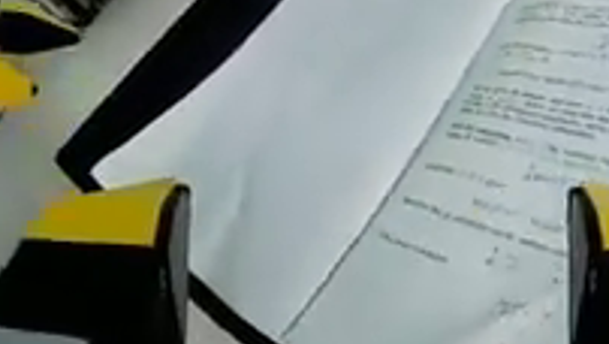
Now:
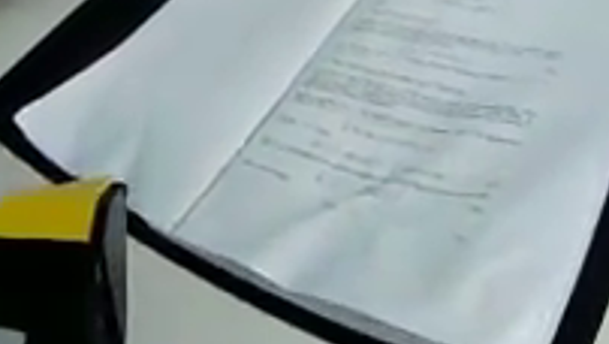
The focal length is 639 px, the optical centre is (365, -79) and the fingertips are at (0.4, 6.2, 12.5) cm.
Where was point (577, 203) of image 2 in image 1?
out of view
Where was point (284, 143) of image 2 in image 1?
[438, 205]
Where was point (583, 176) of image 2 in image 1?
out of view
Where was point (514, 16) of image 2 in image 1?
out of view
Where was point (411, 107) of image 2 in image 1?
out of view
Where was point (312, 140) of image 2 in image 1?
[478, 198]
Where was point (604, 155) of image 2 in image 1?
out of view
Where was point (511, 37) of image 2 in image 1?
out of view
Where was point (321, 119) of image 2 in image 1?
[489, 164]
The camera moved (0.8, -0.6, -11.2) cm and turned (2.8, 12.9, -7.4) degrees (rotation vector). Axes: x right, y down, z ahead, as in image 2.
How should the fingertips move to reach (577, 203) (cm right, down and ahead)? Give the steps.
Match in image 1: out of view, so can't triangulate
Depth ~ 23.2 cm
Right of the camera ~ 8.6 cm
Down from the camera ~ 11.5 cm
Offset = (right, down, depth) - fingertips = (8.6, 11.5, 23.2) - (0.4, 6.2, 12.5) = (8.2, 5.3, 10.7) cm
If I closed now, would that point be between the fingertips? no
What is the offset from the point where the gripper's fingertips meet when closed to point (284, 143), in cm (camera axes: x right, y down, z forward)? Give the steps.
Match in image 1: (438, 205)
Lens distortion: large, but it has little effect on this depth
Corrected for the turn = (438, 205) rotated by (-2.8, -12.9, 7.4) degrees = (253, 243)
Disparity in y = 243 - 143 = 100 px
Pixels from centre = 243 - (-79) = 322 px
Depth = (focal length * move down - pixels from centre * move ahead) / disparity = (639 * (-0.6) - 322 * (-11.2)) / 100 = (-383.4 - (-3606.4)) / 100 = 3223 / 100 = 32.2 cm
Right of the camera ~ -4.3 cm
Down from the camera ~ 11.8 cm
Offset = (right, down, depth) - fingertips = (-4.3, 11.8, 32.2) - (0.4, 6.2, 12.5) = (-4.7, 5.6, 19.7) cm
If I closed now, would that point be between the fingertips? no
